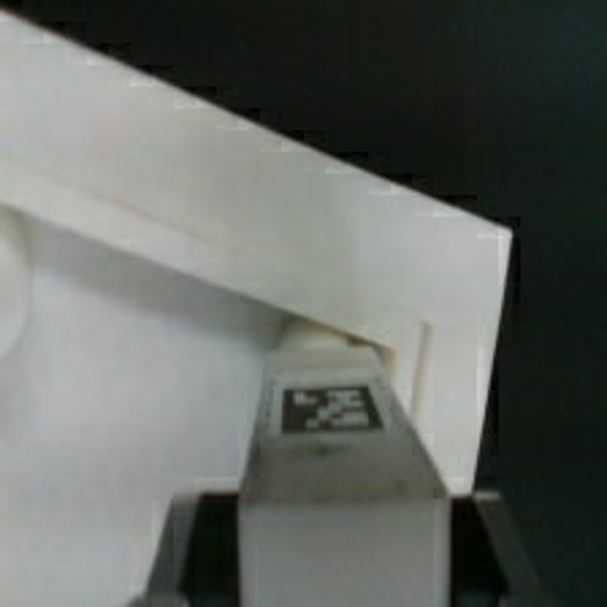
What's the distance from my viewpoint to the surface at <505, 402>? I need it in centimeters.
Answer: Estimated at 16.0 cm.
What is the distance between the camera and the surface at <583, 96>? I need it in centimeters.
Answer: 15.0 cm, roughly.
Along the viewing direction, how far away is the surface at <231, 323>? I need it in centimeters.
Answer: Somewhere near 15.1 cm.
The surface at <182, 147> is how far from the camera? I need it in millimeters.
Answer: The camera is 117 mm from the surface at <182, 147>.
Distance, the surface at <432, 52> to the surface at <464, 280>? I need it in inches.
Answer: 1.9 in or so.
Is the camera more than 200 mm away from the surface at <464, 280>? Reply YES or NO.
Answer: NO
